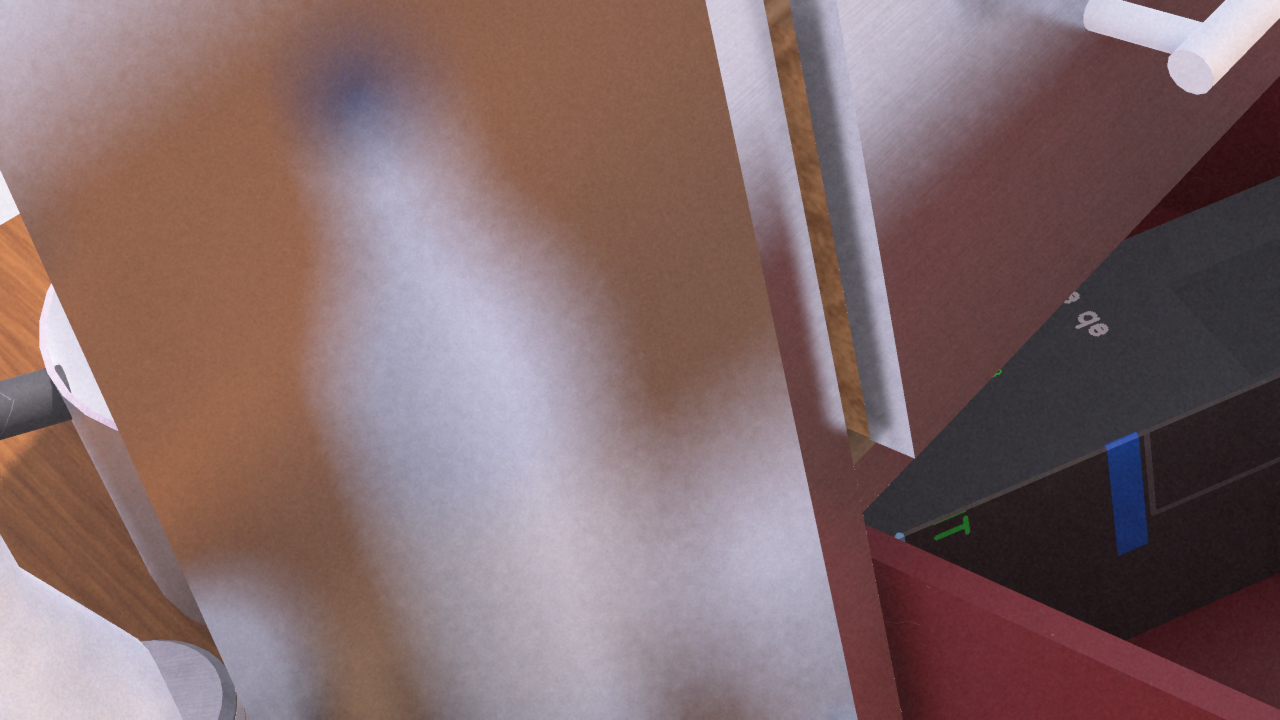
Checking: how far is the surface at (1155, 252) from my camera right now? I need it in centimeters. Reply in plain English.
The camera sees the surface at (1155, 252) at a depth of 69.8 centimetres.
What's the depth of the surface at (412, 281) in this frame? I need it in centimeters. Reply in plain English.
From where the picture was taken, the surface at (412, 281) is about 60.2 centimetres away.
Measure how far the surface at (412, 281) and the surface at (20, 391) are from each other. I need it in centimeters. Reply in plain English.
The direct distance between the surface at (412, 281) and the surface at (20, 391) works out to 40.5 centimetres.
